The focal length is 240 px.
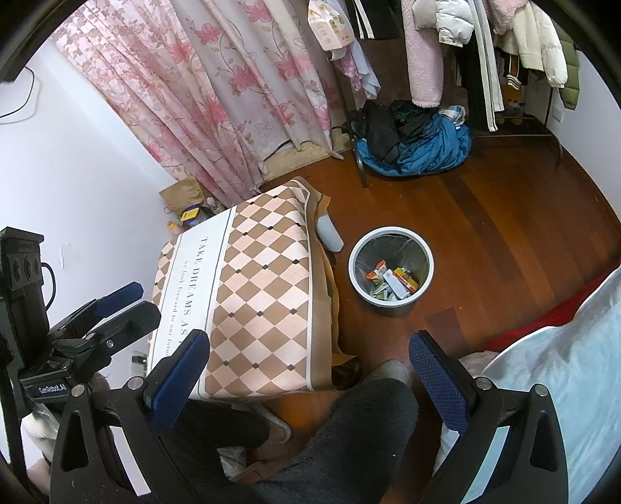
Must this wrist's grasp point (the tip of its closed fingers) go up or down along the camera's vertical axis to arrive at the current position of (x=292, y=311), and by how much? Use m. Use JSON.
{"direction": "down", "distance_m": 0.064}

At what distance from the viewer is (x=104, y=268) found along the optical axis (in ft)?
2.663

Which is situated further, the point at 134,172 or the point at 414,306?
the point at 134,172

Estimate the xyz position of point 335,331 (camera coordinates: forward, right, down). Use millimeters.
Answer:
(607, 71, 177)

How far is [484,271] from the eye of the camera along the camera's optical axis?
2.479 feet

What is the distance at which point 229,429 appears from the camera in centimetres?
52.5

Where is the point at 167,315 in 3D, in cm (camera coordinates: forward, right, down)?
(62.9, -42.9, 15.9)

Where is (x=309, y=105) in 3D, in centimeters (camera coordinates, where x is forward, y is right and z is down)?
(110.6, 0.7, -86.5)

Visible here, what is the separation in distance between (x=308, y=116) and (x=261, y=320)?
1.191 metres

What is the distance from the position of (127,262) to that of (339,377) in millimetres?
1103

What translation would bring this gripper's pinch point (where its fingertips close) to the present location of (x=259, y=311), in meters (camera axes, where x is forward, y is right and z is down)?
(0.393, -0.110, 0.072)

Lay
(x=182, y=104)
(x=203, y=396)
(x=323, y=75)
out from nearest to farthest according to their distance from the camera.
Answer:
(x=203, y=396)
(x=182, y=104)
(x=323, y=75)

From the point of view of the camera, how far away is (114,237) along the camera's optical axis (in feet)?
2.957

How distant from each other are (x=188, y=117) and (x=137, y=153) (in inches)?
20.40

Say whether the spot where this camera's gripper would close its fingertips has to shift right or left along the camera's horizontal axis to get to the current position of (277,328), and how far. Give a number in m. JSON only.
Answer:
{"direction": "left", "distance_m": 0.066}

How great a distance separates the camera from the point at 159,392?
0.064 meters

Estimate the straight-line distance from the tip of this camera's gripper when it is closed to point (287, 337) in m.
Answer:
0.363

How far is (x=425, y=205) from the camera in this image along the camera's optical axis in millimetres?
985

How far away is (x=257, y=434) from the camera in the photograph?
1.990 feet

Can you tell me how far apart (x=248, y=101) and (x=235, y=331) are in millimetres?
1336

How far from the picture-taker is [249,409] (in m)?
0.713

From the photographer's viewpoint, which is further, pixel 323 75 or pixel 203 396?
pixel 323 75

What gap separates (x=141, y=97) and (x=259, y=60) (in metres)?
0.605

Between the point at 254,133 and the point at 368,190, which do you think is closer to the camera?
the point at 368,190

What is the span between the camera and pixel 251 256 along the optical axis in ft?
2.000

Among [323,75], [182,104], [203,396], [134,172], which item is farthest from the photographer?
[134,172]

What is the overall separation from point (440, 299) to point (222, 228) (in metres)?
0.798
